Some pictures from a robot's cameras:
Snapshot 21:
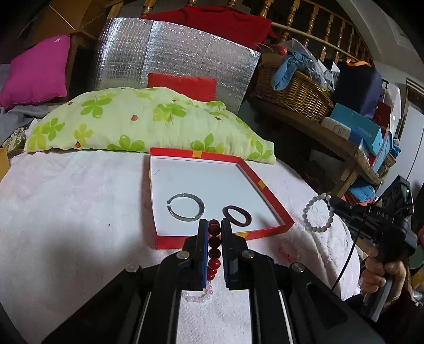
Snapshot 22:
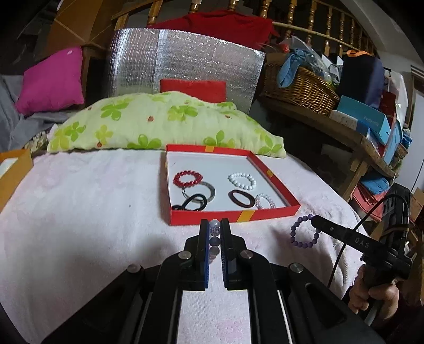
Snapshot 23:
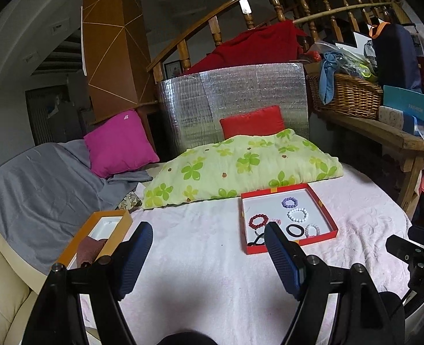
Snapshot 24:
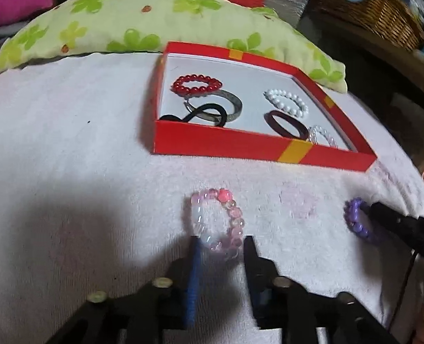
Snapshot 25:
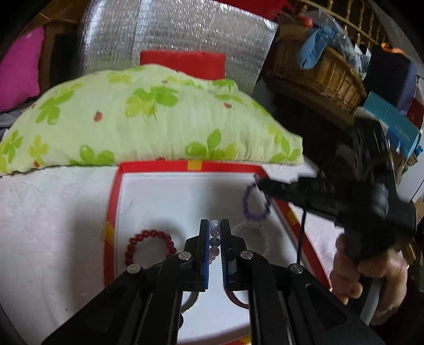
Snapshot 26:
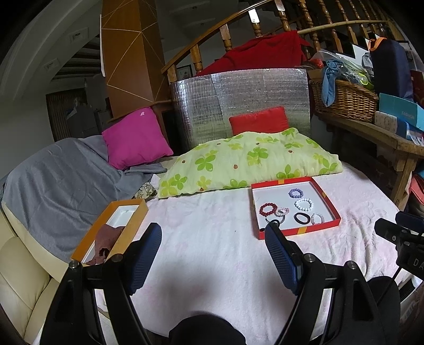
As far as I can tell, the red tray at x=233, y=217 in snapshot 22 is 26.3 centimetres from the camera.
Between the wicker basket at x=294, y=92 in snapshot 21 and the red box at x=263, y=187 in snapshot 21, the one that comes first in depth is the red box.
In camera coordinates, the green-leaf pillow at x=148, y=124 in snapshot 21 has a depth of 38.8 centimetres.
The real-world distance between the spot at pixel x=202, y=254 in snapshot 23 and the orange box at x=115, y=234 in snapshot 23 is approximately 31.6 centimetres.
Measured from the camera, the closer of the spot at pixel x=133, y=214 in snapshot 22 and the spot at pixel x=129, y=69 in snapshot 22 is the spot at pixel x=133, y=214 in snapshot 22.
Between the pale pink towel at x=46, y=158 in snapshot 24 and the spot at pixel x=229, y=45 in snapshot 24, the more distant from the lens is the spot at pixel x=229, y=45 in snapshot 24.
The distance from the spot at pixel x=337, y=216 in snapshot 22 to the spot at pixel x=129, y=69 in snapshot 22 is 123.9 centimetres.
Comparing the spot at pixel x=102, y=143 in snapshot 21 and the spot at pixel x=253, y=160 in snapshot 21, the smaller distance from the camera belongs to the spot at pixel x=102, y=143 in snapshot 21.
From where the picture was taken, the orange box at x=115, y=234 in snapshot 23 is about 52.5 centimetres away.
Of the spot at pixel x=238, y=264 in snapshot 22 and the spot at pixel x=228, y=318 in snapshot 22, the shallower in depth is the spot at pixel x=238, y=264 in snapshot 22.
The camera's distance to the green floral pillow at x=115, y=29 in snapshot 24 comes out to 30.0 centimetres.
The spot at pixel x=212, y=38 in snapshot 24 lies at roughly 35.5 centimetres from the camera.
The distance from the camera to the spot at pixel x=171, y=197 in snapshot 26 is 72.4 centimetres.
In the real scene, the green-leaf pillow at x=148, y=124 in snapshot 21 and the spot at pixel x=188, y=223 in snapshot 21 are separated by 28.8 centimetres, point to point.
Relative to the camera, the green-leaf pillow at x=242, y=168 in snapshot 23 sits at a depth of 69.0 centimetres.
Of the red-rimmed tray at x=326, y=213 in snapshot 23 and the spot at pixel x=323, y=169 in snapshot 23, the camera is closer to the red-rimmed tray at x=326, y=213 in snapshot 23.
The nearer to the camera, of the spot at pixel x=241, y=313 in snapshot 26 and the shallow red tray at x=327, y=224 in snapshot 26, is the spot at pixel x=241, y=313 in snapshot 26.
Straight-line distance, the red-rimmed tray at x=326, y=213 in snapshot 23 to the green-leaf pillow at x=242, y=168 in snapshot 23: 36.2 centimetres.
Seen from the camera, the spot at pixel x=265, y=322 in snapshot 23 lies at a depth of 24.8 centimetres.
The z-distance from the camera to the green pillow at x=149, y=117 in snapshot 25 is 25.3 centimetres.
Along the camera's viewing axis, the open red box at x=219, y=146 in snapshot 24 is 17.2 centimetres out.
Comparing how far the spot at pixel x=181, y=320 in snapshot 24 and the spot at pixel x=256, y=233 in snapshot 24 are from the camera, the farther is the spot at pixel x=256, y=233 in snapshot 24.
